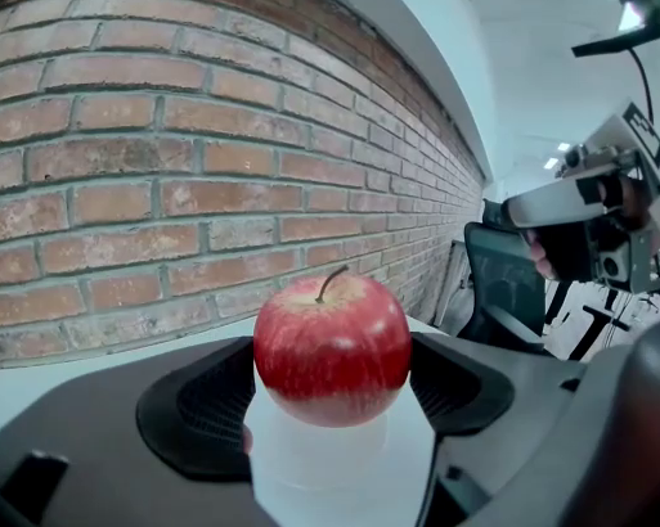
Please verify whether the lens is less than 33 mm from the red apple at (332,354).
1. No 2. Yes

1

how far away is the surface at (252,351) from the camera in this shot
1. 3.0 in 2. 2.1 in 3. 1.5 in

1

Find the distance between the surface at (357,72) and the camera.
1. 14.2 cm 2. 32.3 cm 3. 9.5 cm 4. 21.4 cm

2

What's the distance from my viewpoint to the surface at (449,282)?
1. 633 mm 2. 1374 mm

2

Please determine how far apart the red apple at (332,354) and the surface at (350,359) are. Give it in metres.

0.006 m

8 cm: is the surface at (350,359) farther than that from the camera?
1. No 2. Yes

1

